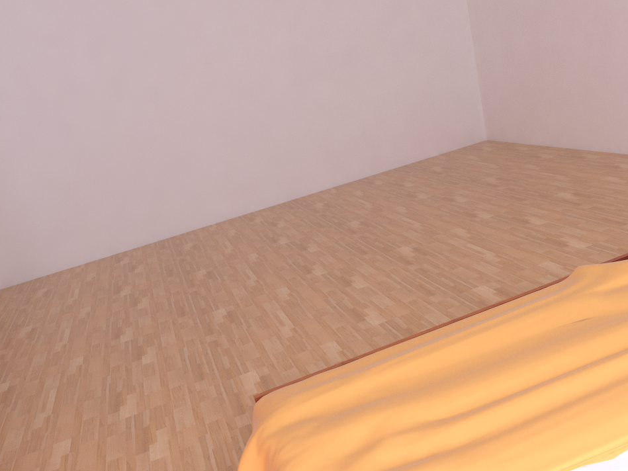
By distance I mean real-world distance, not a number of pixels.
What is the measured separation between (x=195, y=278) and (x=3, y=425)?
60.1 inches

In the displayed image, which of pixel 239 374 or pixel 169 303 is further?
pixel 169 303

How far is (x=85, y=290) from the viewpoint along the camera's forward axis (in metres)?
4.17

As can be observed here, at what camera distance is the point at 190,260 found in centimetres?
428

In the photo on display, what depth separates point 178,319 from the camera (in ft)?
10.6

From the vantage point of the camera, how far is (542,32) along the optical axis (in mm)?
4694

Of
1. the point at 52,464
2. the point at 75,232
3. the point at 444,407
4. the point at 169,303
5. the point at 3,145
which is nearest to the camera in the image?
the point at 444,407

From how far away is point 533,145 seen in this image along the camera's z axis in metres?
5.20

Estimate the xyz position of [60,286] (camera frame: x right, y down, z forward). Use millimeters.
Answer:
(-1921, 384, 4439)

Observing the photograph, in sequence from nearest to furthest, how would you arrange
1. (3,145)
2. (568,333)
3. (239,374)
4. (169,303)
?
1. (568,333)
2. (239,374)
3. (169,303)
4. (3,145)

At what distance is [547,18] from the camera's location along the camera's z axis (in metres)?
4.59

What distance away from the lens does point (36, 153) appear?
15.2ft

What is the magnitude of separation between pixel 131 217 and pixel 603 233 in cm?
360

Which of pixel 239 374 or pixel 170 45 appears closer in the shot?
pixel 239 374

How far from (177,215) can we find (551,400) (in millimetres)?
4170

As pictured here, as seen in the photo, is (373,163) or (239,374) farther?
(373,163)

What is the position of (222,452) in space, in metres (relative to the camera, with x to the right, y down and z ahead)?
(-0.31, 0.74, 1.99)

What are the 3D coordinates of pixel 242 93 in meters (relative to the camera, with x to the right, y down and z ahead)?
(-0.61, -1.21, 5.04)

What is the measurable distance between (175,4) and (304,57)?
115 centimetres

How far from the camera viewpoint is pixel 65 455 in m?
2.20

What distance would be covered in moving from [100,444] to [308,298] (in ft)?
4.13

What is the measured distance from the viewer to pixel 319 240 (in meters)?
4.01

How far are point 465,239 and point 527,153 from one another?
2.00 metres
